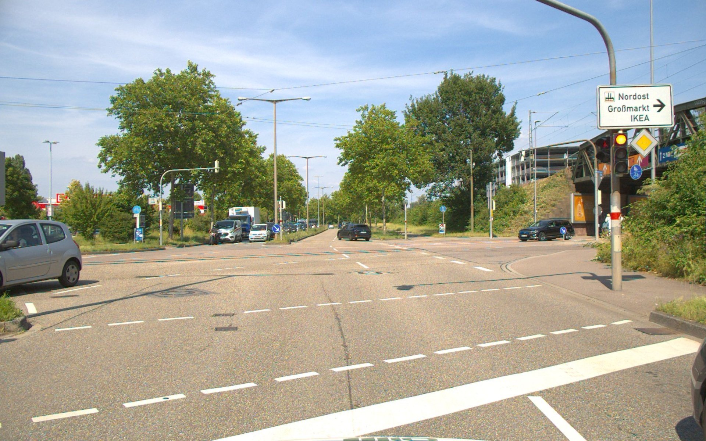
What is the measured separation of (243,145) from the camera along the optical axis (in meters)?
50.5

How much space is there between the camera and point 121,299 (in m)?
11.3

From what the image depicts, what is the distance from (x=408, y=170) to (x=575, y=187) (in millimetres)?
17122

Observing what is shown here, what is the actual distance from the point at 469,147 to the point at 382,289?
5172 cm

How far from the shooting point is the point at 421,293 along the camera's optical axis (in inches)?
476

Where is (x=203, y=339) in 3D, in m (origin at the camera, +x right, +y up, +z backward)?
(-1.95, -1.48, -7.49)

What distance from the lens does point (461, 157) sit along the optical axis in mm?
63538

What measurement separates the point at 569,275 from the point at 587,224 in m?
47.8

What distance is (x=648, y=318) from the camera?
9.15m

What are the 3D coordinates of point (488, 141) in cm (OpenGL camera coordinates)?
(1365, 757, -6249)

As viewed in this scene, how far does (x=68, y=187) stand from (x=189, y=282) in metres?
58.4

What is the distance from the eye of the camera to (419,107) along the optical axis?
67.6 metres

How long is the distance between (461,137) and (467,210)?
29.0 ft

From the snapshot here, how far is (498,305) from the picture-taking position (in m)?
10.5

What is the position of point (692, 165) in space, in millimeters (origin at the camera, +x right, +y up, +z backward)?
(9363, 1372, -16663)

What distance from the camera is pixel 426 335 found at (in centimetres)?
773

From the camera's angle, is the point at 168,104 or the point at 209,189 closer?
the point at 168,104

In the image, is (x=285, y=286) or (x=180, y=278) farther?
(x=180, y=278)

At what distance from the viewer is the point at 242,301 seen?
1091 cm

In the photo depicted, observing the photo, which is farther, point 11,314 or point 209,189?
point 209,189

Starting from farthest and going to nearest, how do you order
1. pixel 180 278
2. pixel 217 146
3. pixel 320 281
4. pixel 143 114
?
pixel 217 146
pixel 143 114
pixel 180 278
pixel 320 281

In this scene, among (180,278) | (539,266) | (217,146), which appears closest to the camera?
(180,278)

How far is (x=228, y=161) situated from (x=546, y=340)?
44.6 metres
